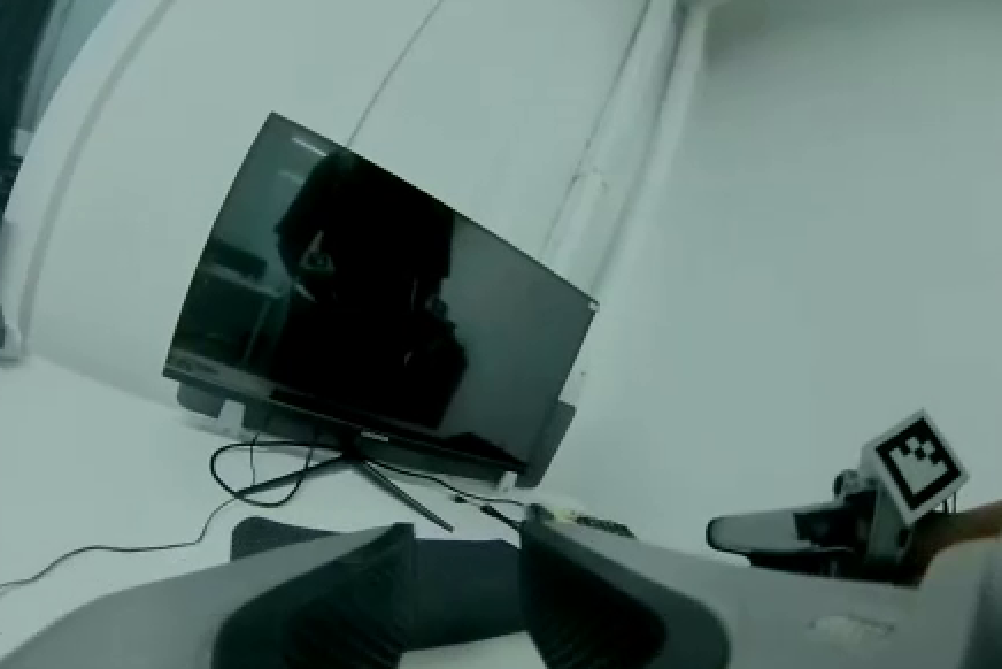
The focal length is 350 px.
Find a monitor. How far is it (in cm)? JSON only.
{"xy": [350, 304], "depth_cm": 45.6}
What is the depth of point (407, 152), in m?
0.65
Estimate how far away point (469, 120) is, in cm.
69.0
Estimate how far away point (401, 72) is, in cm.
59.8
